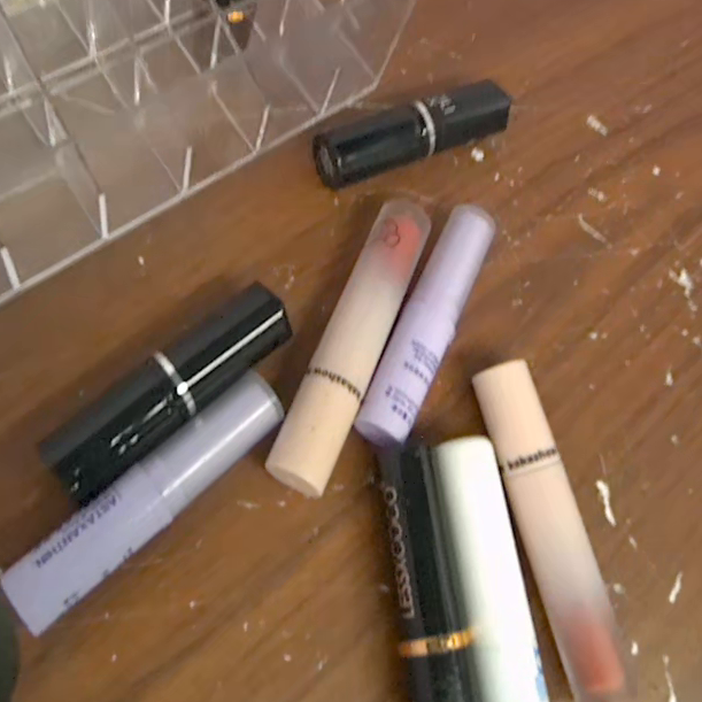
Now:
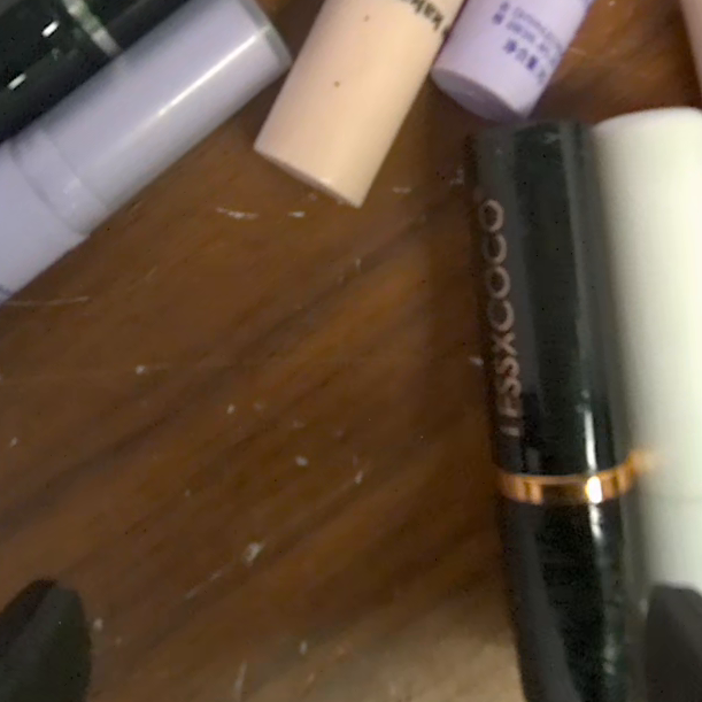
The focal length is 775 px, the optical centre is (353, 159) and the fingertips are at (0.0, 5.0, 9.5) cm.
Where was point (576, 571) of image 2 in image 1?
[447, 692]
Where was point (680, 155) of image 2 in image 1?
[479, 461]
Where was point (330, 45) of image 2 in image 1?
[306, 408]
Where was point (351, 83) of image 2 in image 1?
[318, 428]
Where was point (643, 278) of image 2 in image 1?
[466, 526]
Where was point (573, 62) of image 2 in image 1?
[423, 414]
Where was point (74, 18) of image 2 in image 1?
[179, 395]
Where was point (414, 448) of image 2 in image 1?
[351, 645]
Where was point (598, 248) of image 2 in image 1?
[443, 510]
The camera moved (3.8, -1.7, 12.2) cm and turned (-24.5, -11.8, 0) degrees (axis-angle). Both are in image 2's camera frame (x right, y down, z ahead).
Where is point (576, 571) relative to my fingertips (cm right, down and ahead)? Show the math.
Same point in image 1: (447, 692)
Lens distortion: small, but non-square pixels can throw off triangulation
Depth by eye ≈ 11.0 cm
Right of the camera ≈ 3.1 cm
Down from the camera ≈ 5.4 cm
Offset = (right, down, depth) − fingertips = (3.1, 5.4, 11.0) − (0.0, 5.0, 9.5) = (3.1, 0.4, 1.5) cm
Between the fingers? maybe
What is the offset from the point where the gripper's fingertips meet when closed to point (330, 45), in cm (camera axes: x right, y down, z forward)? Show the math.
Same point in image 1: (306, 408)
Lens distortion: small
Without the rotation = (306, 408) rotated by (24.5, 11.8, 0) degrees = (468, 68)
Disparity in x = 468 − 330 = 138 px
Pixels from centre = 468 − 353 = 115 px
Depth = (focal length × move right − pixels from centre × move ahead) ÷ disparity = (775 × 3.8 − 115 × 12.2) ÷ 138 = (2945 − 1403) ÷ 138 = 1542 ÷ 138 = 11.2 cm
Right of the camera ≈ -0.3 cm
Down from the camera ≈ -1.5 cm
Offset = (right, down, depth) − fingertips = (-0.3, -1.5, 11.2) − (0.0, 5.0, 9.5) = (-0.3, -6.5, 1.7) cm
Between the fingers? no
